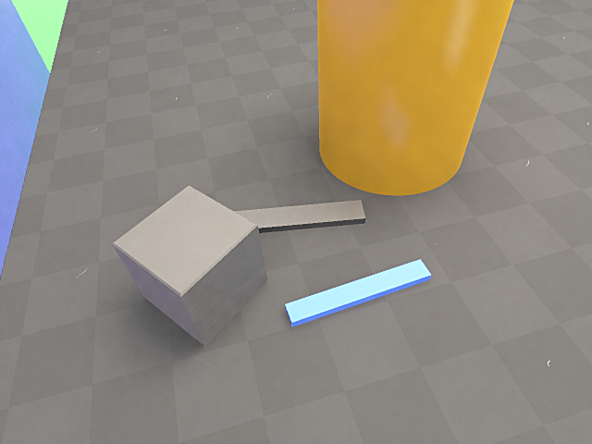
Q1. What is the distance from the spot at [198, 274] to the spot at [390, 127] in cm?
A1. 16.7 centimeters

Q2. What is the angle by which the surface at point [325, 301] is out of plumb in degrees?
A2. 90°

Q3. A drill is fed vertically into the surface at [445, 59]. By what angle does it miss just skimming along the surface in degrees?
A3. 0°

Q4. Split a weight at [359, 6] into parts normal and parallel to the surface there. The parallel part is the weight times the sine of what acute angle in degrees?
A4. 90°

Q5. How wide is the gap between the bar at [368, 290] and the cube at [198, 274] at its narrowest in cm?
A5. 2.4 centimeters

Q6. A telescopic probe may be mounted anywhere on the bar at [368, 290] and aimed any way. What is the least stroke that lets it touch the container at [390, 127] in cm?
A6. 6.9 centimeters

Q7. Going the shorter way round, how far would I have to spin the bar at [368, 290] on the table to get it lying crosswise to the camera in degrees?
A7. 19°

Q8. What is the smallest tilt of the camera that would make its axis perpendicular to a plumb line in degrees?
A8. 48°

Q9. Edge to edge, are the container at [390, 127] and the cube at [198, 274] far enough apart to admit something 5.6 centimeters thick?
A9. yes

